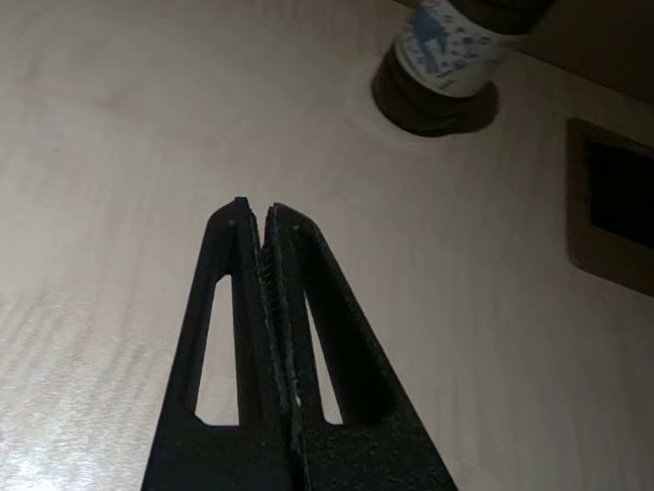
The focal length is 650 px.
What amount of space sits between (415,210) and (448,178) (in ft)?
0.128

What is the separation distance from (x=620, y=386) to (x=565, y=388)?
36mm

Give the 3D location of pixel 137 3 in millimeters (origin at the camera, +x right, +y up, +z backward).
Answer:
(-126, 161, -419)

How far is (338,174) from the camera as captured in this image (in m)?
0.404

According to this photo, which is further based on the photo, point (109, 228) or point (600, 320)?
point (600, 320)

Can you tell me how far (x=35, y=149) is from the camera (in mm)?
339

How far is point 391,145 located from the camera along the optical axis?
1.409ft

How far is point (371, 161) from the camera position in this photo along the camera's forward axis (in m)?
0.418

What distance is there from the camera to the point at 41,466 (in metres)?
0.264

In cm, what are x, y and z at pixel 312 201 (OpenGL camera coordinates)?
(-1.0, 2.6, -38.6)

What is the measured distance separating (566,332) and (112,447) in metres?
0.266

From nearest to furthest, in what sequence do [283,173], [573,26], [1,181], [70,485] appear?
[70,485]
[1,181]
[283,173]
[573,26]

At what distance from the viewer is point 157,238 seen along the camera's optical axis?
1.109 ft

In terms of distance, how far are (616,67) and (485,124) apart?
0.116 meters

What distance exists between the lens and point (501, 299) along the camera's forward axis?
0.399m

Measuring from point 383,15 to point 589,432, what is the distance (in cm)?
30.7

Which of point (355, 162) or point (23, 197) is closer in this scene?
point (23, 197)

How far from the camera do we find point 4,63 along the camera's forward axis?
1.181 feet

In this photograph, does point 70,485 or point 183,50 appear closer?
point 70,485

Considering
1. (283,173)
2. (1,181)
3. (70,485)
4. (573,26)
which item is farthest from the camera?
(573,26)

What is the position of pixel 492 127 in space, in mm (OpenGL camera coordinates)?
(108, 79, -466)

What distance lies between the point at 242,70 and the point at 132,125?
3.51 inches

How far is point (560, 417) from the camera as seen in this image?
1.225 ft
